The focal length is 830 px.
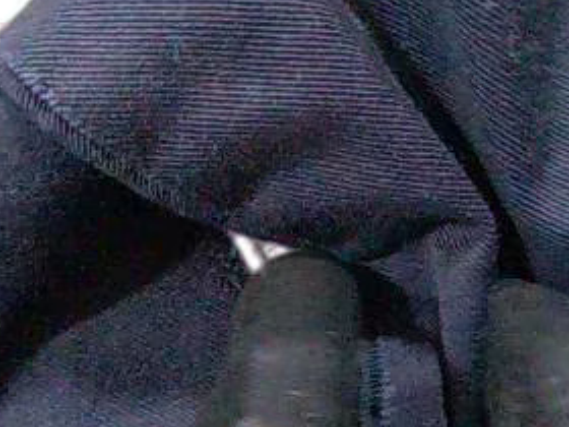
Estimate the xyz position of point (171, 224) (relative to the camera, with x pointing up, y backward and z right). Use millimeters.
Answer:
(-1, -102, -13)

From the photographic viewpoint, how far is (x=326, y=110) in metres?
0.089

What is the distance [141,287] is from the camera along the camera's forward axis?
0.100m

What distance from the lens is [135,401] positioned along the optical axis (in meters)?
0.099

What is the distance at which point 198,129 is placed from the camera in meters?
0.090

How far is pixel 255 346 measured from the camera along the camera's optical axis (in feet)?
0.234

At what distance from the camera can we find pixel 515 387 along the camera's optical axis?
0.072m

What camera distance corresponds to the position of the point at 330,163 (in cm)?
9.3

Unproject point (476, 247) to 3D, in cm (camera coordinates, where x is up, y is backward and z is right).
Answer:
(-0.4, -9.4, 2.3)

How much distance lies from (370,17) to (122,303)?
0.147 feet

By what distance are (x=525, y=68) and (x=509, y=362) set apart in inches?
1.45

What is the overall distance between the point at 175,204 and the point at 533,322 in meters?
0.042

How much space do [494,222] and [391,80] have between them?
0.072ft

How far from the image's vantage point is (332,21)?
0.088 m

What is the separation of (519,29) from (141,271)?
5.3 centimetres

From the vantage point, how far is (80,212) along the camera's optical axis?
0.099 m

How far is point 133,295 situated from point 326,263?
2.7 centimetres

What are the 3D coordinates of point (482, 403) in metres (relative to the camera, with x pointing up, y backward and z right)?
(-0.020, -0.085, 0.021)
